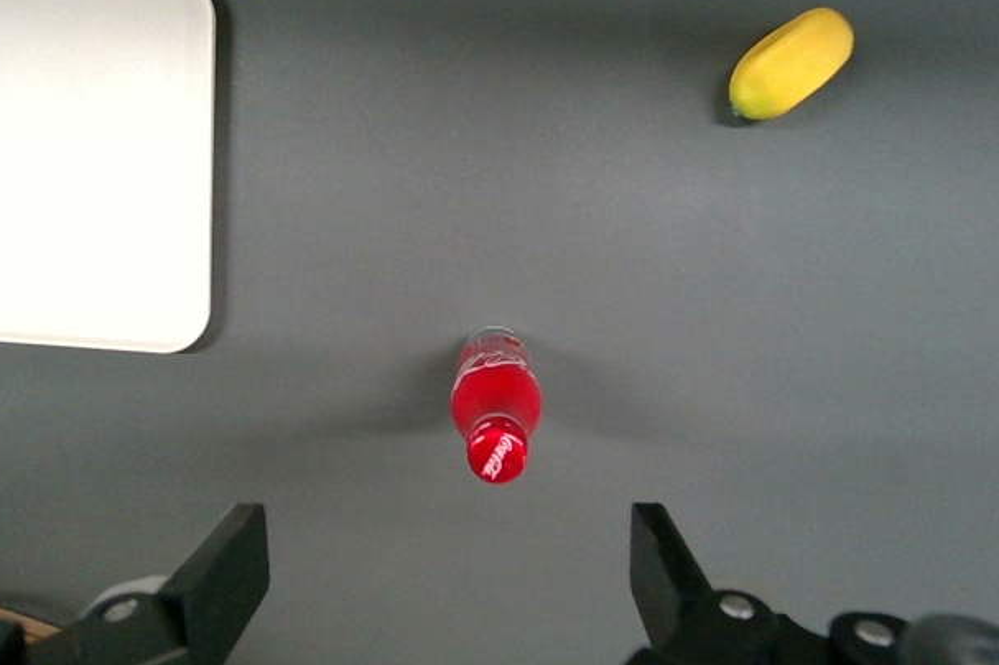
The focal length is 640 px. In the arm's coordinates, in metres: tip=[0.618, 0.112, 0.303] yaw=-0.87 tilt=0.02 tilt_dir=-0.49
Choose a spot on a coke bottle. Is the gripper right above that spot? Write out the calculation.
Coke bottle: pixel (496, 404)
Spot straight below the gripper: (463, 320)
Offset right in the picture: about 0.018 m
Offset up in the picture: about -0.019 m
Picture right, in the arm's axes = (cos(yaw), sin(yaw)) = (cos(-0.87), sin(-0.87)) = (0.645, -0.764)
Picture up, in the arm's axes = (-sin(yaw), cos(yaw)) = (0.764, 0.645)
Move = offset right * picture right + offset up * picture up = 0.018 * (0.645, -0.764) + (-0.019) * (0.764, 0.645) = (-0.003, -0.026) m
Goal = tip + move = (0.618, 0.112) + (-0.003, -0.026) = (0.615, 0.086) m
Distance to move = sqrt((-0.003)^2 + (-0.026)^2) = 0.026 m
Lined up (within 0.02 m)? 0.026 >= 0.02, so no
